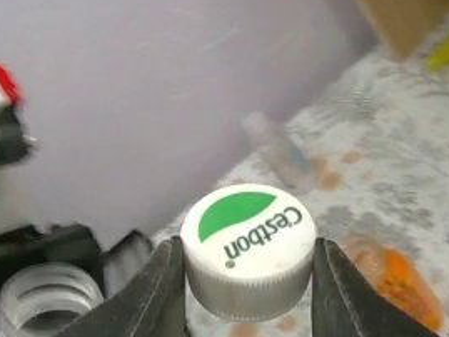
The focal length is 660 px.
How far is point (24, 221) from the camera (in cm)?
26.9
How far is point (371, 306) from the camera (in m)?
0.102
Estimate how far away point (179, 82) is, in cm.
86.5
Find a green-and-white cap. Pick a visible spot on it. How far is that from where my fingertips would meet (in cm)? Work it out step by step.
Where the fingertips would meet: pixel (251, 255), depth ~ 14.9 cm
Green-and-white cap: pixel (247, 234), depth ~ 14.1 cm
Ahead = object depth - fingertip depth = 14.1 - 14.9 = -0.8 cm
Right of the fingertips ~ -0.1 cm
Down from the fingertips ~ -0.6 cm
Distance = sqrt(ahead**2 + right**2 + down**2) = sqrt((-0.8)**2 + (-0.1)**2 + (-0.6)**2) = 1.0 cm
